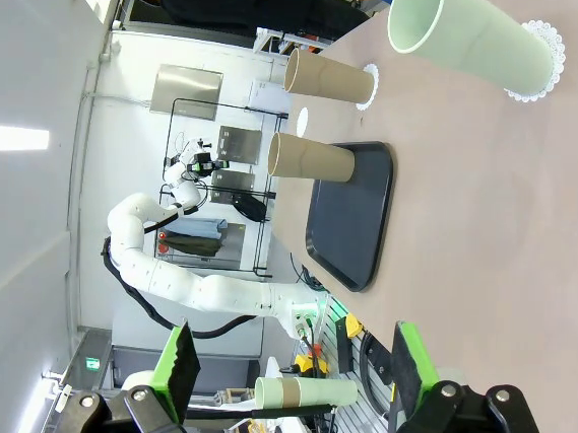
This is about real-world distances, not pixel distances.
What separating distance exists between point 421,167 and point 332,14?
243.3 cm

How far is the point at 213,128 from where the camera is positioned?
4.167 metres

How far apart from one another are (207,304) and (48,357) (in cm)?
345.3

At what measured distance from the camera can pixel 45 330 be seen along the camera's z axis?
3135mm

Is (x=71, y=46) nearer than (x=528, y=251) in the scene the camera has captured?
No

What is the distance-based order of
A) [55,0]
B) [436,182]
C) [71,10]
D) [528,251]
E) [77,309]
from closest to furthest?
[528,251], [436,182], [55,0], [71,10], [77,309]

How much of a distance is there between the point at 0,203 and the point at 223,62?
2987mm

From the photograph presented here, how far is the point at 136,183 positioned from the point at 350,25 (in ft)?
9.338

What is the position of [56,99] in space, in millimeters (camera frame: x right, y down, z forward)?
(-2045, -1050, 2716)

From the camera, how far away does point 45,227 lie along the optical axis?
2976 mm

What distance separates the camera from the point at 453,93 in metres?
0.440

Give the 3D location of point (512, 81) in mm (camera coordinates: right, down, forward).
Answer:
(213, -130, 293)

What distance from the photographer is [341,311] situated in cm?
101.6

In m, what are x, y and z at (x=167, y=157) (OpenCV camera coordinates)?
(-1.391, -0.680, 4.060)

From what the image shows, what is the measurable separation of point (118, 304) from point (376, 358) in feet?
13.257

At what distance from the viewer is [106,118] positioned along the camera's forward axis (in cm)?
380.2

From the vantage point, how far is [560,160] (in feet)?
0.916

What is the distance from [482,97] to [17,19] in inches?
103.71

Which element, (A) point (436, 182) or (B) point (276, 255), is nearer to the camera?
(A) point (436, 182)

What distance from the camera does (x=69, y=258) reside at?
3.739 m

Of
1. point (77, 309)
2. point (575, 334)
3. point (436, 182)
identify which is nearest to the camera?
point (575, 334)

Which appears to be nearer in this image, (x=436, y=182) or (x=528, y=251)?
(x=528, y=251)

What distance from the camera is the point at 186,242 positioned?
396.2 cm
